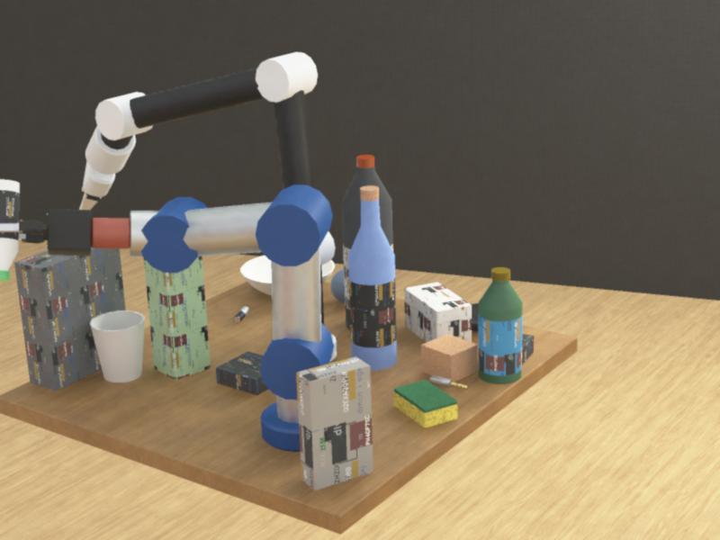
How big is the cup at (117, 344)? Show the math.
Actual size: about 12.1 cm
Opposite edges: (117, 311), (117, 382)
Apparent size = 382 - 311 = 71 px
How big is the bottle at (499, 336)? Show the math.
Actual size: about 18.8 cm
Opposite edges: (499, 383), (501, 267)
Apparent size = sqrt((501 - 499)^2 + (383 - 267)^2) = 116 px
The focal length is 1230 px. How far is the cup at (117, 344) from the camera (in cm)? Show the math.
Distance = focal length * actual size / apparent size = 1230 * 12.1 / 71 = 209.6 cm
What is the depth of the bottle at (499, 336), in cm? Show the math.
Distance = focal length * actual size / apparent size = 1230 * 18.8 / 116 = 199.3 cm
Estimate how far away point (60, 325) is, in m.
1.98
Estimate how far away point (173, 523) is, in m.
3.15
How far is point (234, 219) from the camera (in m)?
1.74
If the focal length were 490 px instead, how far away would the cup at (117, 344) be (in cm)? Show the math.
Distance = focal length * actual size / apparent size = 490 * 12.1 / 71 = 83.5 cm
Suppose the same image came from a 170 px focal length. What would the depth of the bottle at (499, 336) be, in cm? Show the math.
Distance = focal length * actual size / apparent size = 170 * 18.8 / 116 = 27.6 cm
